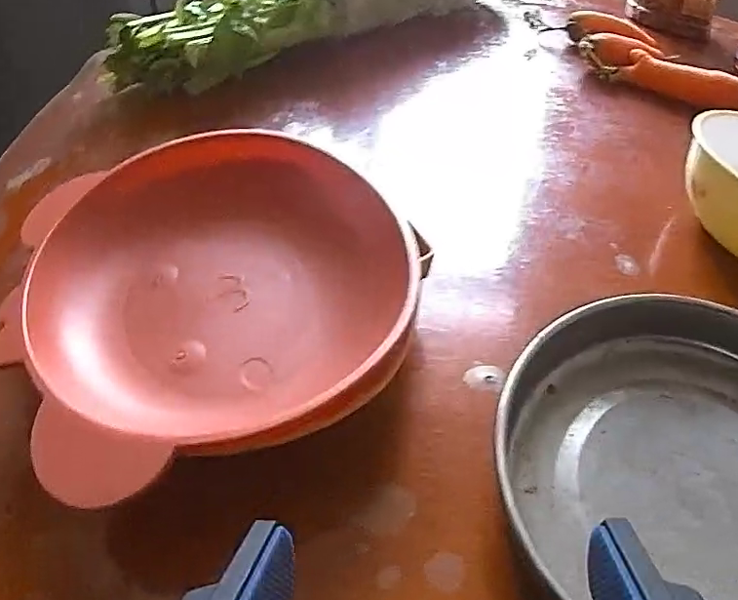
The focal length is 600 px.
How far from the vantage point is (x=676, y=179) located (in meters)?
0.308

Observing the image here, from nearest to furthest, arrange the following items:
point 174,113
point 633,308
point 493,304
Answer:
point 633,308 → point 493,304 → point 174,113

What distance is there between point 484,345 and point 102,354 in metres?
0.134

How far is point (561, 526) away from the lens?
0.155m

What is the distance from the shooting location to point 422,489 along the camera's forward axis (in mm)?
170

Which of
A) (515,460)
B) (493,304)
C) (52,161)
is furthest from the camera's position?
(52,161)

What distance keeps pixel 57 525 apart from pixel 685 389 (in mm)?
216

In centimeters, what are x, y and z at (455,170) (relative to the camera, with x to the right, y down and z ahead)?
(4.3, -6.7, 30.2)

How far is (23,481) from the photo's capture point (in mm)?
170

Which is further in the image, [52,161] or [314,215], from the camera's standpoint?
[52,161]

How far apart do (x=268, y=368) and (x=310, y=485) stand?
0.042 meters

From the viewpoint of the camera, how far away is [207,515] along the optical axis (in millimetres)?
163

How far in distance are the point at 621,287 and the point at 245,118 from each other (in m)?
0.239

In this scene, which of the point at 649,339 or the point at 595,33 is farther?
the point at 595,33

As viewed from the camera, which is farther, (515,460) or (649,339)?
(649,339)

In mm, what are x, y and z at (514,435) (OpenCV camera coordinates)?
(42, 39, 166)

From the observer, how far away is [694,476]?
0.537ft

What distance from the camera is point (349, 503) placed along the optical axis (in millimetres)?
166

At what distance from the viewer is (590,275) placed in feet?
0.791

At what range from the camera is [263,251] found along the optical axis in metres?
0.231

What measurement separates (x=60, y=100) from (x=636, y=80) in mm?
433

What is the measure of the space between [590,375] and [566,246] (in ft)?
0.273

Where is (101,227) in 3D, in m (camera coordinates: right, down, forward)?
(-0.109, -0.031, 0.226)
